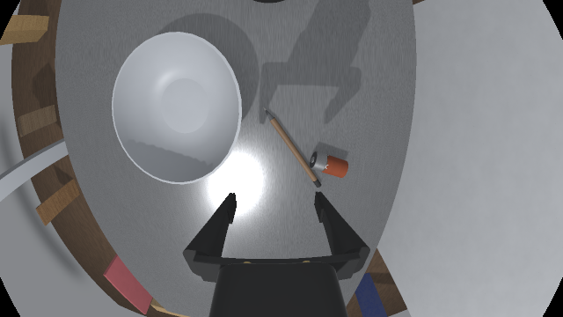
Question: quick one: wrist camera frame, up or down for the fingers to point at the pen
Answer: The gripper, to aim squarely at the pen, must move in the image up.

Question: Is the battery less than 0.2 m away from the gripper tips or not?
Answer: Yes

Question: left or right of the gripper, the pen?
Answer: Aligning the TCP with the pen requires a shift to the right.

Question: What left/right and up/down correction puts pixel <119, 122> dead ahead of the jaws?
Answer: Aiming the tool tip at pixel <119, 122> without moving forward requires 0.21 m to the left and 0.08 m up.

Question: How far does the arm still need to advance before the fingertips are even with the pen?
Answer: Along the gripper's pointing direction, the pen lies ahead of the fingertips by 0.09 m.

